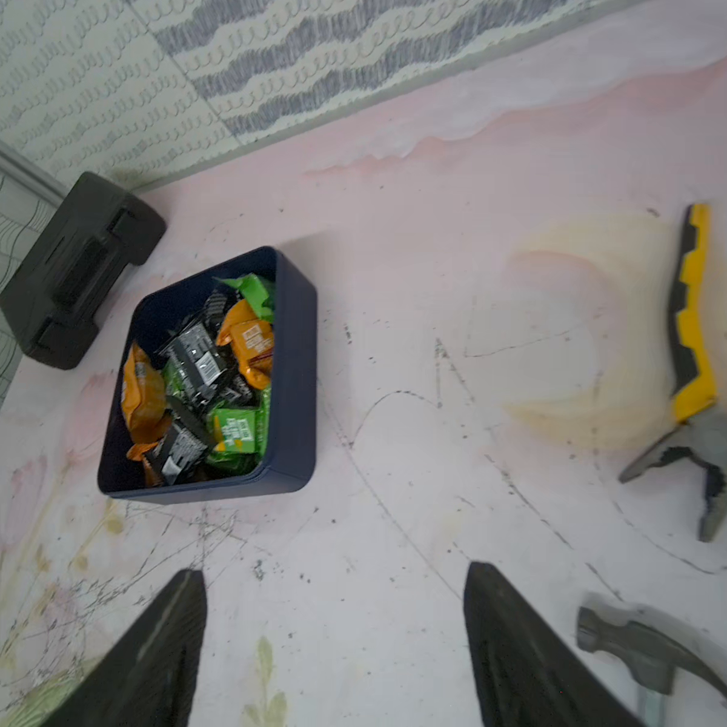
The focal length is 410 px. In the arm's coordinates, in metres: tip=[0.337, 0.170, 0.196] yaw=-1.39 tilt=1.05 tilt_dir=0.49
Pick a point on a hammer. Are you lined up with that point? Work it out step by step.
Hammer: pixel (649, 652)
Spot straight below the gripper: (479, 596)
Offset right in the picture ≈ 0.074 m
Offset up in the picture ≈ -0.021 m
Picture right, in the arm's axes = (cos(yaw), sin(yaw)) = (cos(-1.39), sin(-1.39)) = (0.180, -0.984)
Picture up, in the arm's axes = (-sin(yaw), cos(yaw)) = (0.984, 0.180)
Move = offset right × picture right + offset up × picture up = 0.074 × (0.180, -0.984) + (-0.021) × (0.984, 0.180) = (-0.007, -0.077) m
Target = tip + move = (0.337, 0.170) + (-0.007, -0.077) = (0.330, 0.093) m
Length of the move = √((-0.007)² + (-0.077)²) = 0.077 m
Lined up (within 0.02 m)? 0.077 ≥ 0.02, so no
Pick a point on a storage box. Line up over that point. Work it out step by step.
Storage box: pixel (282, 473)
Spot straight below the gripper: (479, 596)
Offset right in the picture ≈ -0.116 m
Offset up in the picture ≈ 0.071 m
Picture right, in the arm's axes = (cos(yaw), sin(yaw)) = (cos(-1.39), sin(-1.39)) = (0.180, -0.984)
Picture up, in the arm's axes = (-sin(yaw), cos(yaw)) = (0.984, 0.180)
Move = offset right × picture right + offset up × picture up = -0.116 × (0.180, -0.984) + 0.071 × (0.984, 0.180) = (0.049, 0.127) m
Target = tip + move = (0.337, 0.170) + (0.049, 0.127) = (0.386, 0.297) m
Length of the move = √(0.049² + 0.127²) = 0.136 m
Lined up before the move (within 0.02 m)? 0.136 ≥ 0.02, so no
